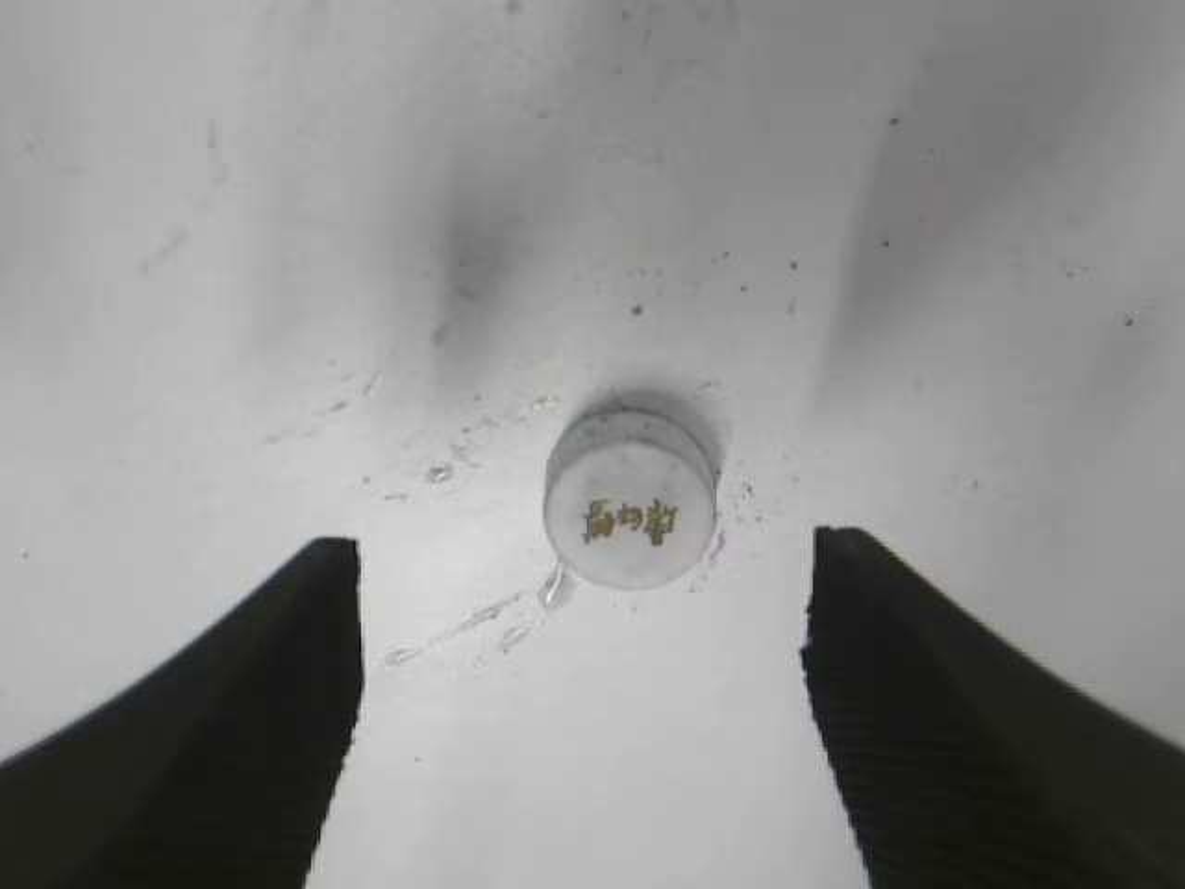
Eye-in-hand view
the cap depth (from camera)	14.6cm
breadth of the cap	2.8cm
